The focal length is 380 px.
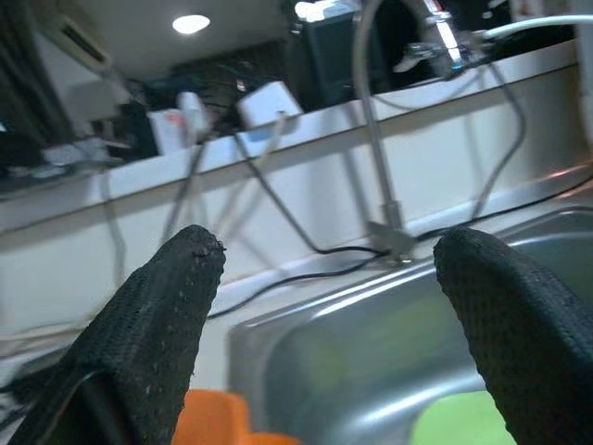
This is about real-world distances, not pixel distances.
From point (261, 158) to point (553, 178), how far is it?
0.504 meters

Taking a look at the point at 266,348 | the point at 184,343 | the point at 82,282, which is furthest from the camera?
the point at 82,282

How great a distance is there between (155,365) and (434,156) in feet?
1.938

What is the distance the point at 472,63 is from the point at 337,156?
0.842ft

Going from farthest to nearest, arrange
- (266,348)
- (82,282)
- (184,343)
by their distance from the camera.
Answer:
1. (82,282)
2. (266,348)
3. (184,343)

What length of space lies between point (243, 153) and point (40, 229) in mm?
289

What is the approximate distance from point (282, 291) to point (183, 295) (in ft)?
1.606

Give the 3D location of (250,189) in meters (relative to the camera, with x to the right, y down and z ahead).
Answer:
(-0.070, -0.048, 0.545)

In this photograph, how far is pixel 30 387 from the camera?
0.453 metres

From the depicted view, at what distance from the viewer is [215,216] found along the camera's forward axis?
54.1cm

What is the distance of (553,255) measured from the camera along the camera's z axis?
1.640 ft

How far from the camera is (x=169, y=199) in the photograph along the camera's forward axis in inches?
20.42

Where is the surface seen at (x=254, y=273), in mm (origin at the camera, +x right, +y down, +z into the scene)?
(-68, 76, 569)

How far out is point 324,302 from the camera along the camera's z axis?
0.498m

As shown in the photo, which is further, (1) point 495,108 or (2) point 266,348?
(1) point 495,108

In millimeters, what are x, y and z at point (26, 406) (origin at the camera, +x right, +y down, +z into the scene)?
(-319, 215, 438)

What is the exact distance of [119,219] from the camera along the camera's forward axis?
51.2cm

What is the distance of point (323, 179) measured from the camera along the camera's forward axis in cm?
56.3

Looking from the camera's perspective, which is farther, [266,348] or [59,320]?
[59,320]

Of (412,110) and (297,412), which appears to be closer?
(297,412)

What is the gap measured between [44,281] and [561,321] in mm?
598

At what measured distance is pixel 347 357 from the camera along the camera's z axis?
0.493 meters

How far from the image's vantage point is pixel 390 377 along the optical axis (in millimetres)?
512
